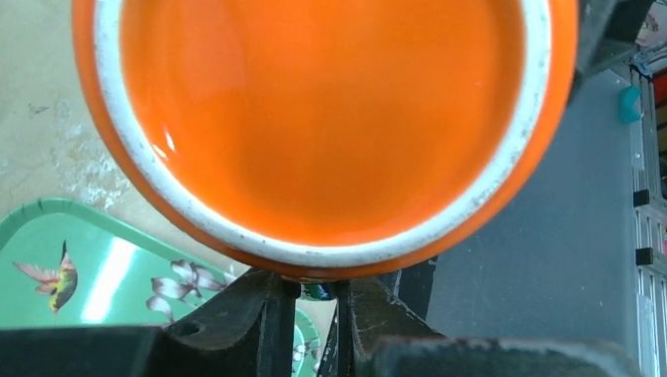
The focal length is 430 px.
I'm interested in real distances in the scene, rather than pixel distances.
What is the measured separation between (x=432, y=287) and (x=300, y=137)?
47.8 cm

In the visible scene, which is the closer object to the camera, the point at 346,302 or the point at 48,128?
the point at 346,302

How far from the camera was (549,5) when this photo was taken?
7.2 centimetres

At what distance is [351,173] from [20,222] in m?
0.386

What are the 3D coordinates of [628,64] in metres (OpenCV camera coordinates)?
(0.647, -0.272, 0.911)

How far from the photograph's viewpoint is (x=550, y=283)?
0.617 m

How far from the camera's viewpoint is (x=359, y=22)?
0.074 meters

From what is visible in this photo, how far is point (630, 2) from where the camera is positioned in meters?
0.149

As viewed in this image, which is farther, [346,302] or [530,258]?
[530,258]

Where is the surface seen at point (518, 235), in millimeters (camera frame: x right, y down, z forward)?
(268, 68, 615)

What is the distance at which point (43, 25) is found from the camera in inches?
16.50

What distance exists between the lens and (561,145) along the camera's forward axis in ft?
2.369

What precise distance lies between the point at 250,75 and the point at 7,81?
430 mm

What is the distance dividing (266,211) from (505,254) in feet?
1.879

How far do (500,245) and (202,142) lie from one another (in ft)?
1.896

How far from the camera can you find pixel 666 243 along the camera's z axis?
772 mm

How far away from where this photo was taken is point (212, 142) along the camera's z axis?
0.280ft

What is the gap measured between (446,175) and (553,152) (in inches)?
28.19

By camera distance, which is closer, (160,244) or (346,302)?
(346,302)

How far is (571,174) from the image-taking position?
2.330 ft

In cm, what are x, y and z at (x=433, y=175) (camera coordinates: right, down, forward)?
(1.9, -0.3, 8.3)

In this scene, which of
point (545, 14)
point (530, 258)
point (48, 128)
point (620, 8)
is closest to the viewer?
point (545, 14)

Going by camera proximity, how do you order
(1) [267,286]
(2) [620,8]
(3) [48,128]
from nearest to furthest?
(1) [267,286], (2) [620,8], (3) [48,128]
